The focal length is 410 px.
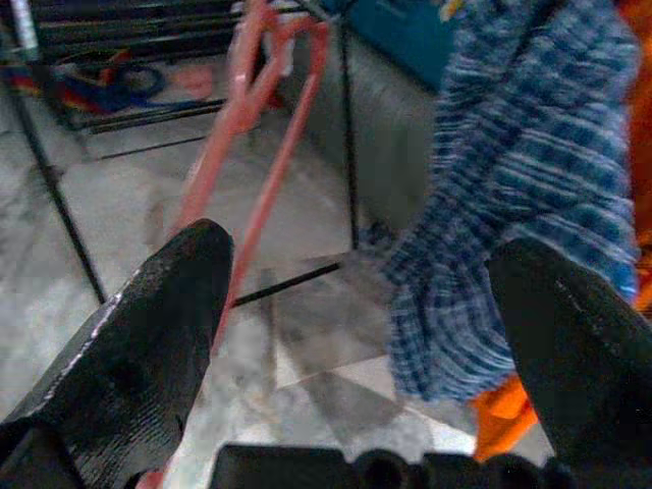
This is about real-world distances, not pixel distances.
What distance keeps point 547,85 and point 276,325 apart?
0.752m

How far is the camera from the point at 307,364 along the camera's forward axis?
2.882ft

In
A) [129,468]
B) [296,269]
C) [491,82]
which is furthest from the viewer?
[296,269]

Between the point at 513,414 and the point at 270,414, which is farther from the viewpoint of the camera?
the point at 270,414

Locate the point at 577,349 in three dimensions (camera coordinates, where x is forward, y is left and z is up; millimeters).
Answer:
(70, -43, -19)

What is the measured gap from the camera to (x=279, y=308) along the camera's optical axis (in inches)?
37.50

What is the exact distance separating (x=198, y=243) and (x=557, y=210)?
0.260 meters

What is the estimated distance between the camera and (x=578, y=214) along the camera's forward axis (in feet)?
0.860

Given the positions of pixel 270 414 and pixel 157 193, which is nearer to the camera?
pixel 270 414

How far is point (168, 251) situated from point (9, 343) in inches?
38.77

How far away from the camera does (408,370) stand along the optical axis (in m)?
0.407

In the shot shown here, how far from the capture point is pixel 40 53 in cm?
59.5

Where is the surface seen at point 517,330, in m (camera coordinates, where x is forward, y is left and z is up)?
(0.091, -0.042, -0.020)

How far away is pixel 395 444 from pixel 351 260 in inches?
17.37

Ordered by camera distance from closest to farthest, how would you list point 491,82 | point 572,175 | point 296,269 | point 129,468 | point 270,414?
point 129,468 < point 572,175 < point 491,82 < point 270,414 < point 296,269

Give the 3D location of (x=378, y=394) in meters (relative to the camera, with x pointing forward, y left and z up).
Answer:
(0.856, -0.107, -0.325)

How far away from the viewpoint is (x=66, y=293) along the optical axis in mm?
908

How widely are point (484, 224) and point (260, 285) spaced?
72.4 centimetres

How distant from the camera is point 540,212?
11.07 inches

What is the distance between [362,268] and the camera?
1.053 metres

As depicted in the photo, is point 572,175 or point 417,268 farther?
point 417,268

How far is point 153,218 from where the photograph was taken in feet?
3.515
